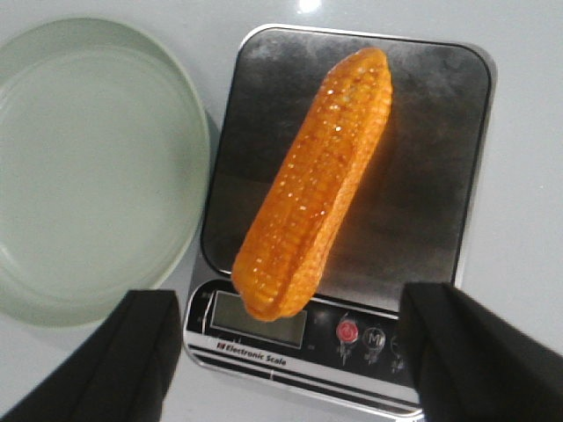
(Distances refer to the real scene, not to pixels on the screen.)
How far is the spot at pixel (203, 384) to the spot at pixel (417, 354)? About 21.4 cm
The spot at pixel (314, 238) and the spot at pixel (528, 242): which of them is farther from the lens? The spot at pixel (528, 242)
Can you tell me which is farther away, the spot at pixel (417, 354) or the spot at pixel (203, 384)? The spot at pixel (203, 384)
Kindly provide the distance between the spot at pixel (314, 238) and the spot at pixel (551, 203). About 14.8 cm
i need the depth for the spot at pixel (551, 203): About 24.6 cm
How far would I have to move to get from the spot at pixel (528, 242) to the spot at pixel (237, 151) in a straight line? About 17.2 cm
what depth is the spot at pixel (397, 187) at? About 22.6 cm
